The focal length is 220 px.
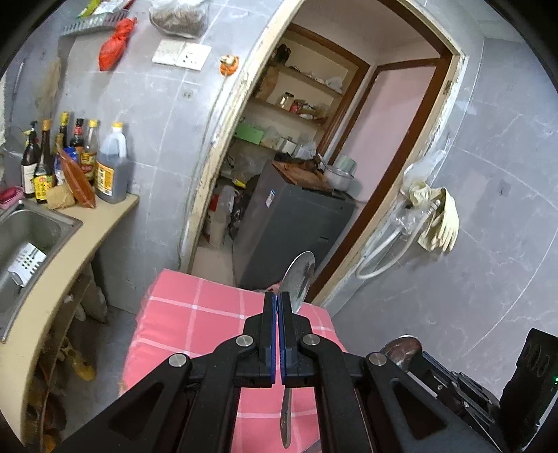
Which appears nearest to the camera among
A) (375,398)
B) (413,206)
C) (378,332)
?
(375,398)

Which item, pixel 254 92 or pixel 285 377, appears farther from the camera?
pixel 254 92

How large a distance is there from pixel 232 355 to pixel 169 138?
0.68 metres

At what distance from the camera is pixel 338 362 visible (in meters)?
0.07

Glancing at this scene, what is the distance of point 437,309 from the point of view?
1.917 feet

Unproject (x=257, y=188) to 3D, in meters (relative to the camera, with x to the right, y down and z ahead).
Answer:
(-0.132, -0.387, 1.489)

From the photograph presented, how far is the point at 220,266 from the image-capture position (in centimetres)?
165.8

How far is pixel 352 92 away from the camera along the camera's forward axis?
4.786 ft

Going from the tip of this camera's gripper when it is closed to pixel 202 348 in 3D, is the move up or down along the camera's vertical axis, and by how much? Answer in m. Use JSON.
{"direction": "down", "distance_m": 0.164}

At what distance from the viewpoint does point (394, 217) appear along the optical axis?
72.7 centimetres

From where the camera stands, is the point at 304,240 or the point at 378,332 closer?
the point at 378,332

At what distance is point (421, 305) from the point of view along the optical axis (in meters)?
0.66

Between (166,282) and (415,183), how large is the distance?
894mm

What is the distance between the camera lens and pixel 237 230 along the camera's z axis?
5.779 feet

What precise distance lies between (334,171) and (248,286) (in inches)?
37.23

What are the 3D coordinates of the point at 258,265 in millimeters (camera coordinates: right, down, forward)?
(-106, 141, 1347)

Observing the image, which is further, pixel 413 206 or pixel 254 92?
pixel 254 92

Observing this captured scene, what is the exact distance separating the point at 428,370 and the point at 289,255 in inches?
48.36

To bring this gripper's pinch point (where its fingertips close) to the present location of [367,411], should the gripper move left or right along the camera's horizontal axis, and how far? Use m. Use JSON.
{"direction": "right", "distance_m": 0.031}

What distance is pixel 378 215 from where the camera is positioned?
839mm

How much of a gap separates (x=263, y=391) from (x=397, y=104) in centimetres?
159.5

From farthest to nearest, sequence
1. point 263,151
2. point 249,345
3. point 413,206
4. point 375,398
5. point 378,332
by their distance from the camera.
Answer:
1. point 263,151
2. point 378,332
3. point 413,206
4. point 249,345
5. point 375,398

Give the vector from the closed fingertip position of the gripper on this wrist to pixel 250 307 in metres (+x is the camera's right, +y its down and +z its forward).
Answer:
(-0.057, 0.111, 0.338)

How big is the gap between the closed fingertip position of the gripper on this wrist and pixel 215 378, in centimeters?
7.7

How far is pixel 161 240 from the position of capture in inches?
29.56

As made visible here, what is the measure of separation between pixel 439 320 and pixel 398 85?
1.48 meters

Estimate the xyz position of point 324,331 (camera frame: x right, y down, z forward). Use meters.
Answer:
(0.120, 0.218, 0.491)
